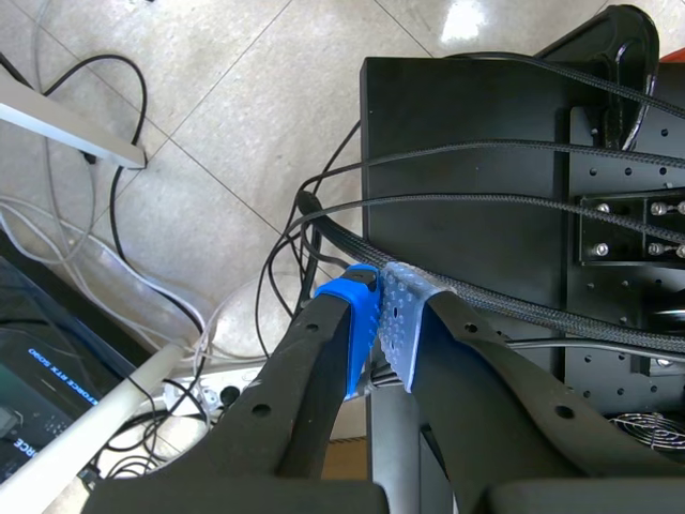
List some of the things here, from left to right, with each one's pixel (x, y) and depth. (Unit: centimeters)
- white metal pole: [20, 105]; 41.0 cm
- white metal pole: [33, 486]; 34.1 cm
- white cable: [206, 346]; 82.1 cm
- white power strip: [212, 383]; 80.3 cm
- brown cardboard box: [345, 458]; 78.9 cm
- black metal plate: [408, 104]; 32.4 cm
- black metal bracket: [599, 243]; 33.0 cm
- black metal plate: [614, 295]; 34.3 cm
- black metal bracket: [623, 40]; 31.0 cm

